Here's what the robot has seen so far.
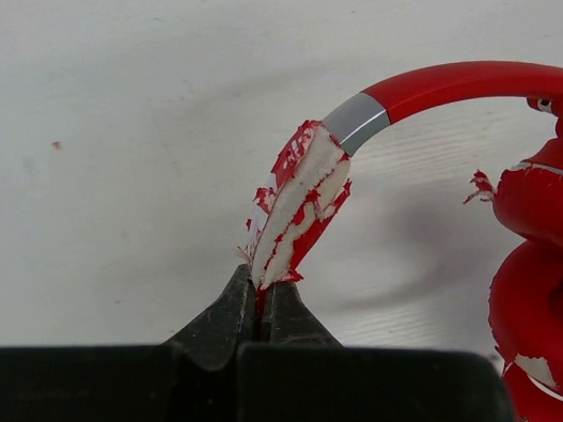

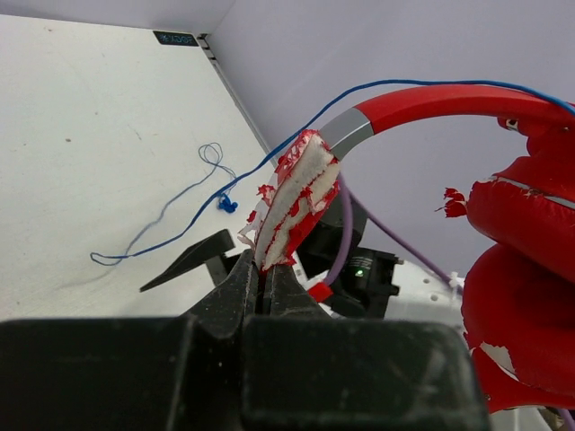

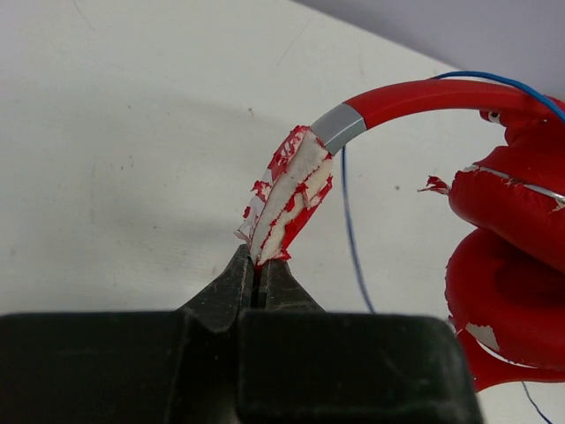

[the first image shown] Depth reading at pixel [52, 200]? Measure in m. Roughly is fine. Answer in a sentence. Pixel [52, 200] is at a depth of 0.33 meters.
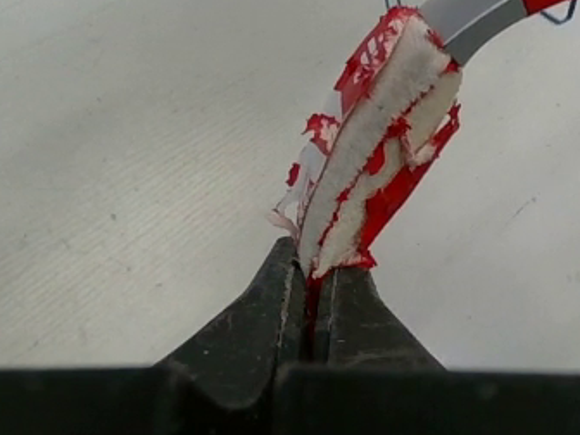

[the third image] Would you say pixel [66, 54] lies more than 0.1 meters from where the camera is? Yes.
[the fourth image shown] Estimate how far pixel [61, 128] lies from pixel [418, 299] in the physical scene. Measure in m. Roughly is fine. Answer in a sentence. The direct distance between pixel [418, 299] and pixel [61, 128] works out to 0.20 meters.
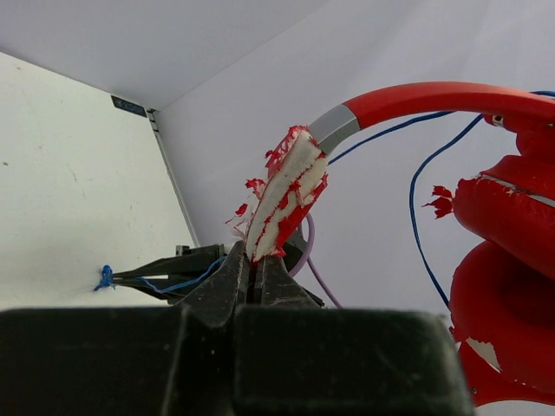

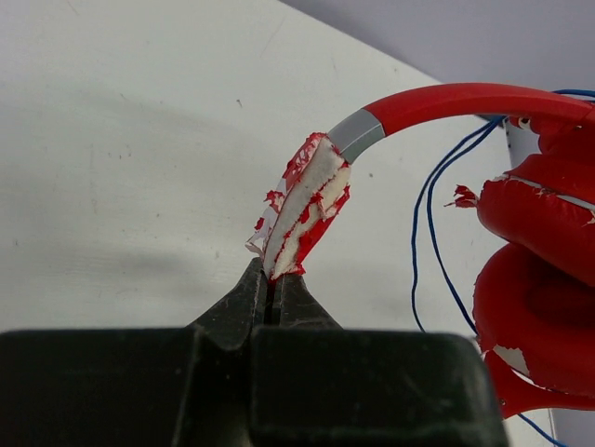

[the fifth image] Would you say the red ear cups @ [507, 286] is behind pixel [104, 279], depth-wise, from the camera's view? No.
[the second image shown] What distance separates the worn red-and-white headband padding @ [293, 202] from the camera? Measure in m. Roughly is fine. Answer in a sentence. Relative to the camera, the worn red-and-white headband padding @ [293, 202] sits at a depth of 0.11 meters.
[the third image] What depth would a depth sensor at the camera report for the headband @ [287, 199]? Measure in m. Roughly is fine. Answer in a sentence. The distance between the camera and the headband @ [287, 199] comes out to 0.11 meters.
